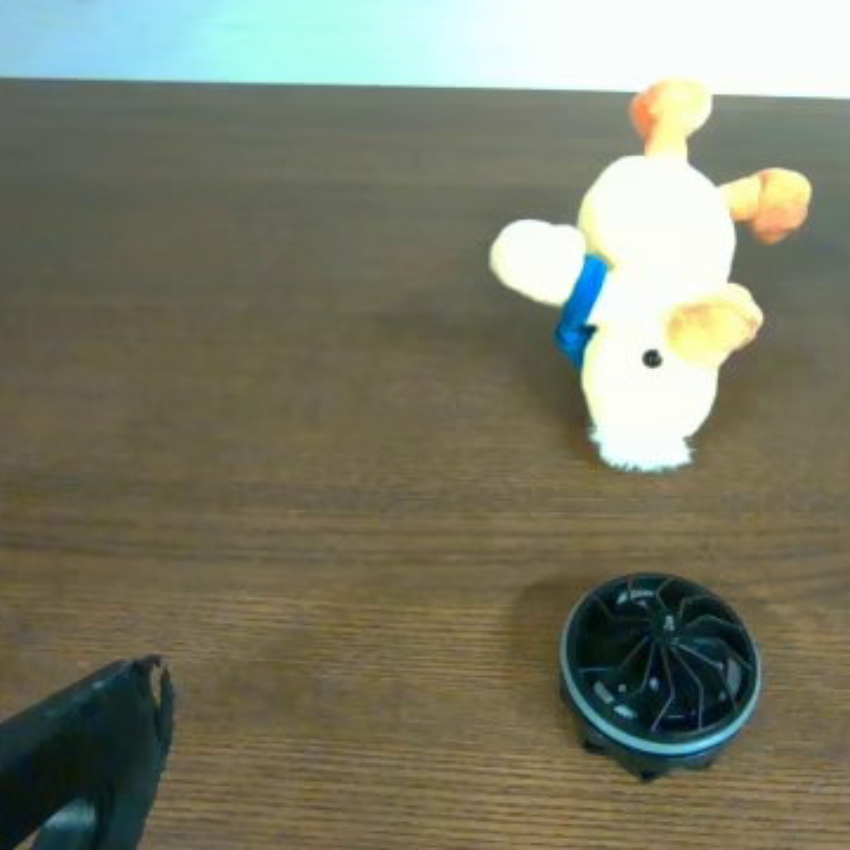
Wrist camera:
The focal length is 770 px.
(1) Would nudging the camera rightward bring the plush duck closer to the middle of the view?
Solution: yes
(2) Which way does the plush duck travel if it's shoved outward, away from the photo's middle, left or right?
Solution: right
